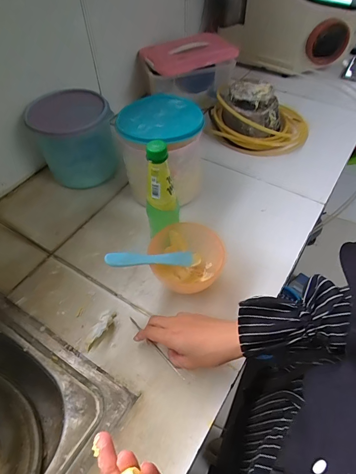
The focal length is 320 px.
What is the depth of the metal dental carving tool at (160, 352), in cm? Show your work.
Edge pixels: (129, 318), (185, 379)
Actual size parallel to the image plane ≈ 12.1 cm
Size in the image = √((185 − 129)² + (379 − 318)²) = 83 px
Distance = focal length × actual size / size in the image = 320 × 12.1 / 83 = 46.7 cm
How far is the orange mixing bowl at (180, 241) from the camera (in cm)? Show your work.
Edge pixels: (147, 251), (225, 251)
Actual size parallel to the image plane ≈ 13.3 cm
Size in the image = 225 − 147 = 78 px
Distance = focal length × actual size / size in the image = 320 × 13.3 / 78 = 54.6 cm
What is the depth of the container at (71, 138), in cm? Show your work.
Edge pixels: (72, 89), (72, 188)
Actual size parallel to the image plane ≈ 21.8 cm
Size in the image = 188 − 89 = 99 px
Distance = focal length × actual size / size in the image = 320 × 21.8 / 99 = 70.5 cm
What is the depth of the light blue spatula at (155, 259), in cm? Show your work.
Edge pixels: (104, 259), (194, 259)
Actual size parallel to the image plane ≈ 14.2 cm
Size in the image = 194 − 104 = 90 px
Distance = focal length × actual size / size in the image = 320 × 14.2 / 90 = 50.5 cm
